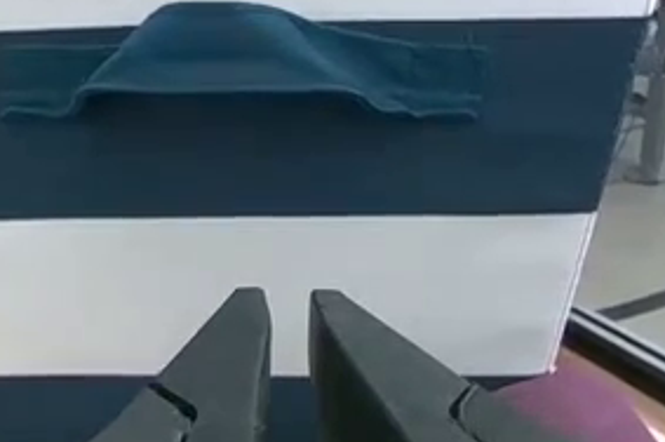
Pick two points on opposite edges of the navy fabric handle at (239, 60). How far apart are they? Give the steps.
Real size ≈ 13.4 cm
Endpoints: (55, 60), (485, 62)
Size in pixels = √((485 − 55)² + (62 − 60)²) = 430 px
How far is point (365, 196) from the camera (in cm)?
25.4
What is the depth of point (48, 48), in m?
0.24
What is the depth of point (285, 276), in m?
0.27
